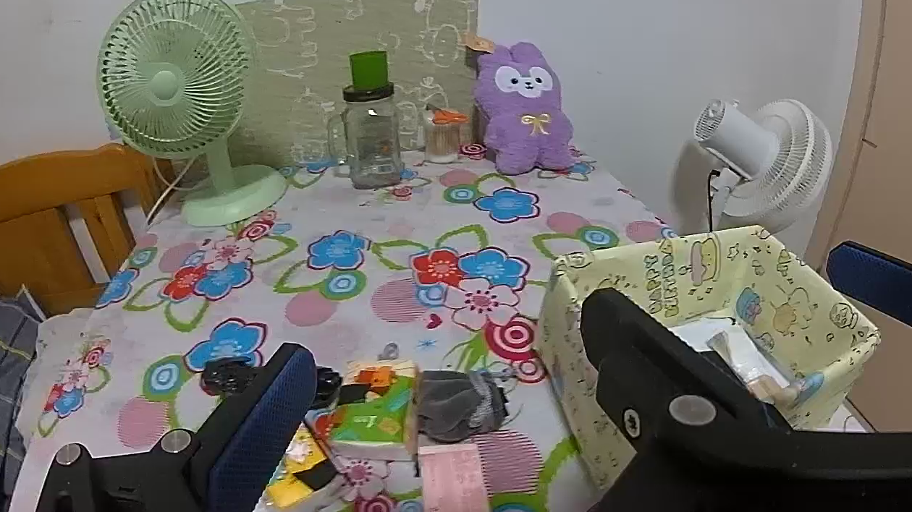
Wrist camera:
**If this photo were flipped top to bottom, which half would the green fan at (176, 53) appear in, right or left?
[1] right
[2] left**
2

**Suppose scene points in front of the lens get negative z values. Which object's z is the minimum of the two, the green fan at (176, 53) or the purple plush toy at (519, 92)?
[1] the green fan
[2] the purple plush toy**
2

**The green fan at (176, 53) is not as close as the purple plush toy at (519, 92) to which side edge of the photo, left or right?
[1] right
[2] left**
1

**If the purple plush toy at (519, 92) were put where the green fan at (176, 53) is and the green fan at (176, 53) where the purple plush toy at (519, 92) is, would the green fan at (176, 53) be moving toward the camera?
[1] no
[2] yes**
1

